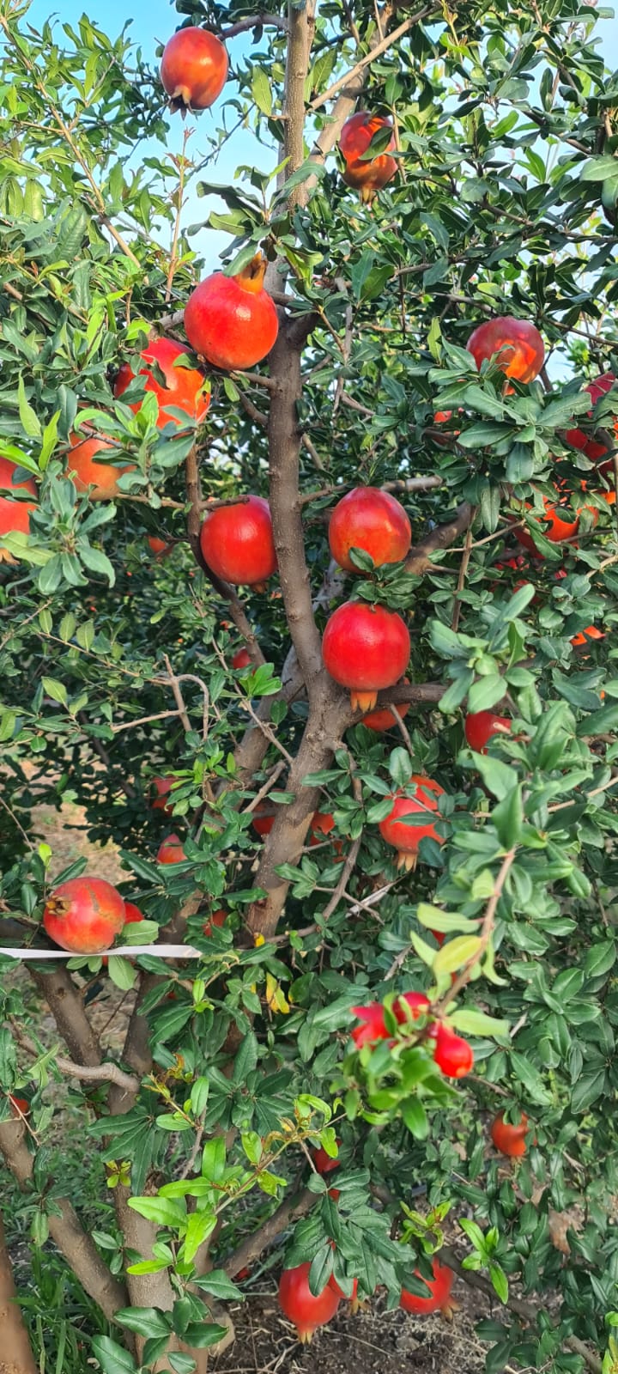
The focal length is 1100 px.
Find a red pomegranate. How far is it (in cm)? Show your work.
Position in the image: (233, 318)
Opposite edges: (219, 366), (257, 253)
Size in pixels = √((257 − 219)² + (366 − 253)²) = 119 px
Physical size ≈ 10.5 cm
Distance from the camera = focal length × physical size ÷ size in pixels = 1100 × 10.5 ÷ 119 = 97.1 cm
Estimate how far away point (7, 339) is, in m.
0.866
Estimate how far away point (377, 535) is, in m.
1.026
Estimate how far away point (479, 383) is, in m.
0.888
